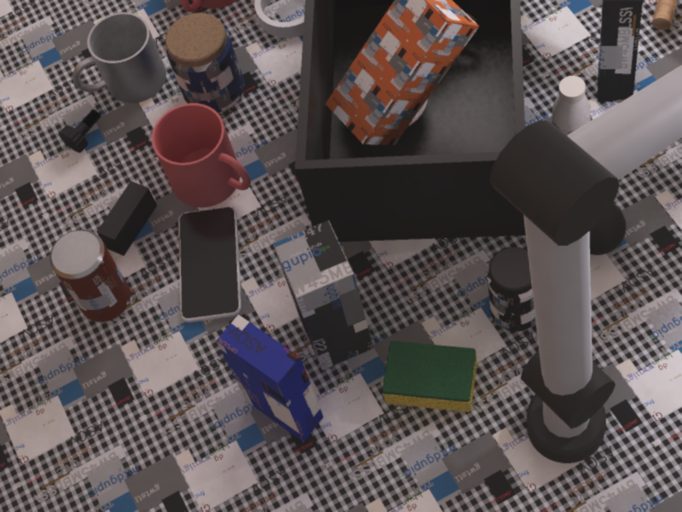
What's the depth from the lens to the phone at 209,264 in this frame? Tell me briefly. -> Around 5.3 feet.
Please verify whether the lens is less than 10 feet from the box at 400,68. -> Yes.
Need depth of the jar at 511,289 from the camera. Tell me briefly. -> Around 4.7 feet.
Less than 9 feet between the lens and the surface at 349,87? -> Yes.
